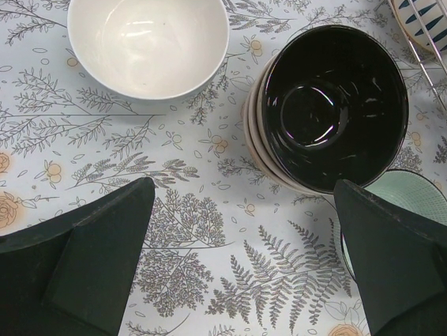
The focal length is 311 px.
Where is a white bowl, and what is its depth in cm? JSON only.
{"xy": [148, 27], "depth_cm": 27.4}
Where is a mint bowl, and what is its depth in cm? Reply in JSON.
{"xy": [418, 198], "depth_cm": 28.1}
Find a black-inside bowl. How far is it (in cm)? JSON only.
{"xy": [333, 107], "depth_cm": 25.2}
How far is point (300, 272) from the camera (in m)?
0.29
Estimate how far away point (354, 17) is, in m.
0.35
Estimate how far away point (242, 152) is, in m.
0.30
